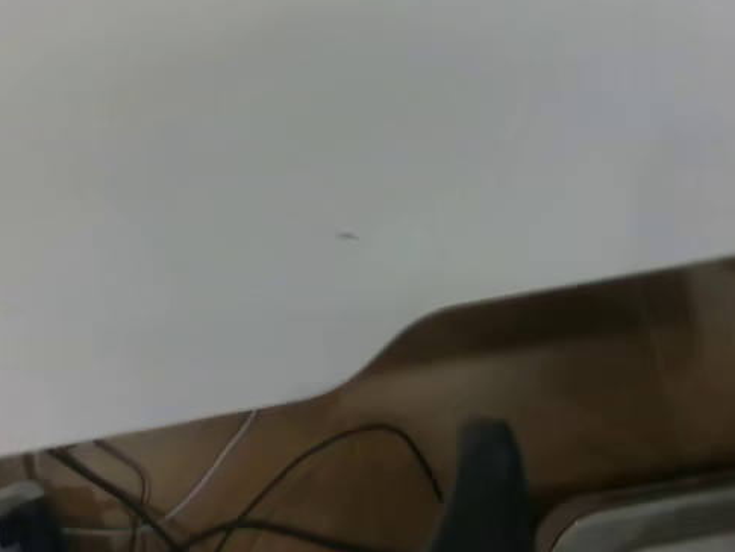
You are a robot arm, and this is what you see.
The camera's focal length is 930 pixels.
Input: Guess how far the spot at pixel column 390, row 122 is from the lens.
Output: Roughly 365 mm from the viewpoint.
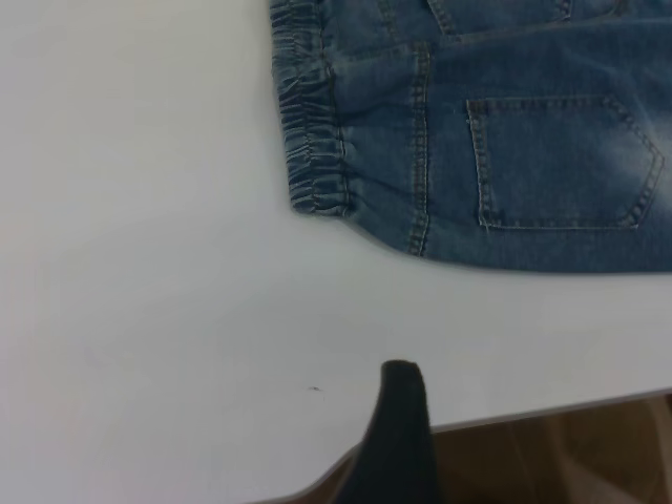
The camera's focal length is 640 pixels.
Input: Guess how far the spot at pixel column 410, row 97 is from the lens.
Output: Roughly 473 mm from the viewpoint.
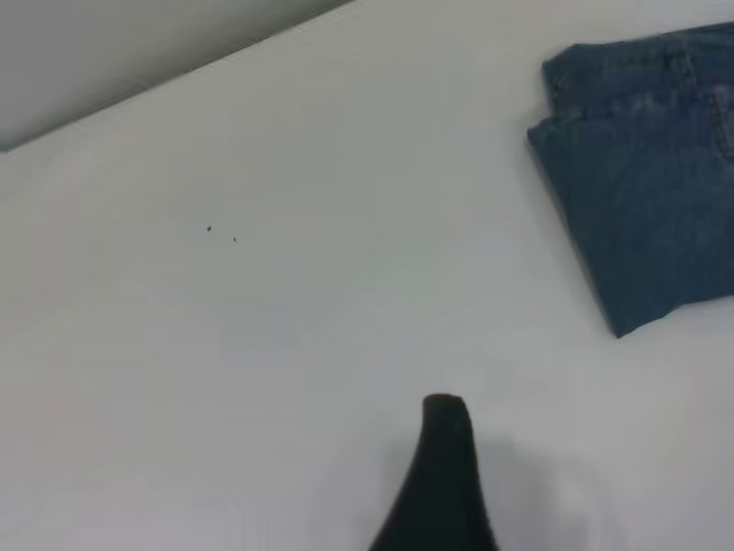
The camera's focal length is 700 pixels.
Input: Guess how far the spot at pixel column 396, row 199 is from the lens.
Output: Roughly 499 mm from the viewpoint.
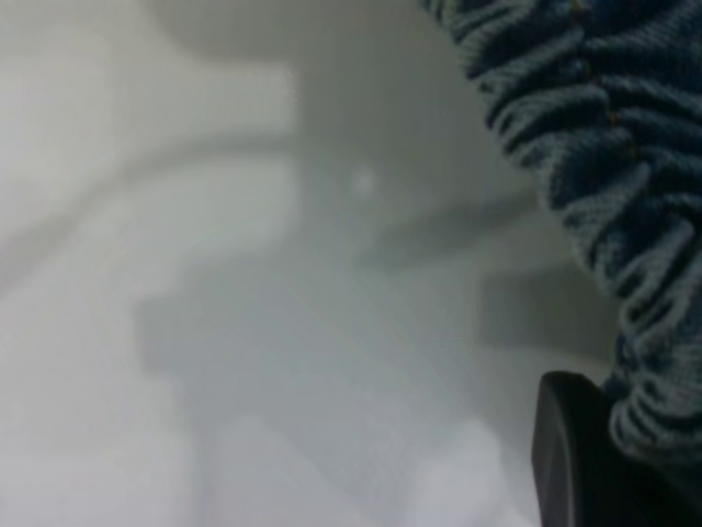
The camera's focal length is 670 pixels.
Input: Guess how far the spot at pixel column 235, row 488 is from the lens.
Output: Roughly 169 mm from the viewpoint.
